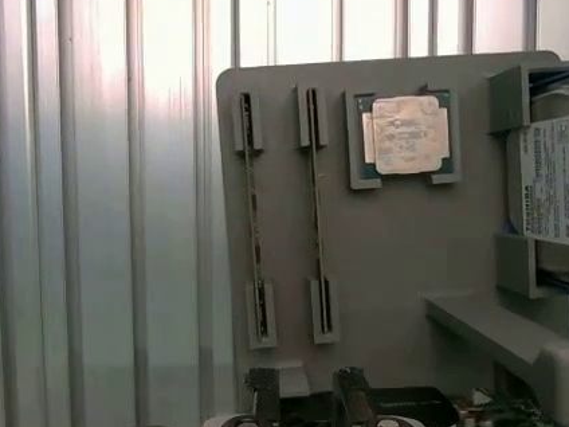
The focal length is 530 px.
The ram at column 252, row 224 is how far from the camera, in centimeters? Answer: Its depth is about 30.8 centimeters.
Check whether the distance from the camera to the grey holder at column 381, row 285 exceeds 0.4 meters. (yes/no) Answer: No
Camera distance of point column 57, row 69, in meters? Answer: Around 0.308 meters.
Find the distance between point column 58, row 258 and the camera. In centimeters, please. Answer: Close to 31.3 centimeters.
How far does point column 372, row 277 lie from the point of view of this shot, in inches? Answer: I'd say 12.5 inches.
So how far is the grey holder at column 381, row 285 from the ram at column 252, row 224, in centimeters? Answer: Close to 8.5 centimeters.
